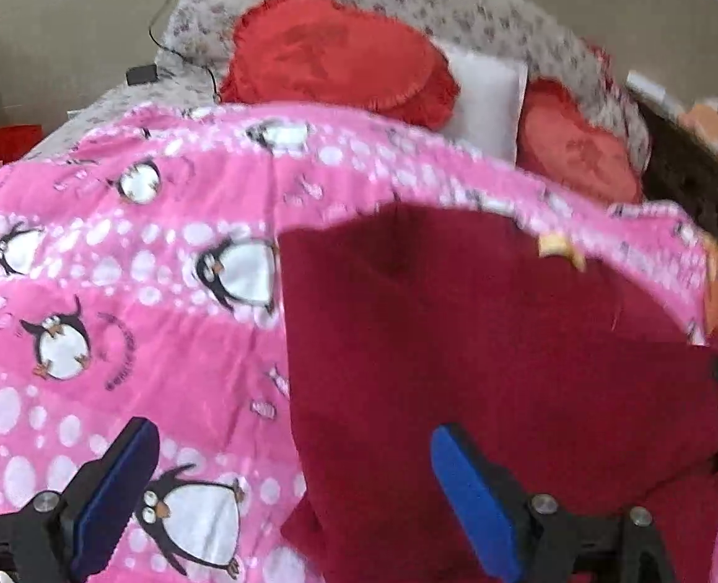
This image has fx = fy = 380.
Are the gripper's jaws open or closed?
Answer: Open
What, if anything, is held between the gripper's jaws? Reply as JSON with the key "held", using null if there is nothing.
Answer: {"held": null}
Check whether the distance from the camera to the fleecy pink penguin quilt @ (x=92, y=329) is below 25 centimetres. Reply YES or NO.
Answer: YES
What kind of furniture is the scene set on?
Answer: A bed
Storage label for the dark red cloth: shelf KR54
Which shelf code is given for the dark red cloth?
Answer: The dark red cloth should go on shelf KR54.
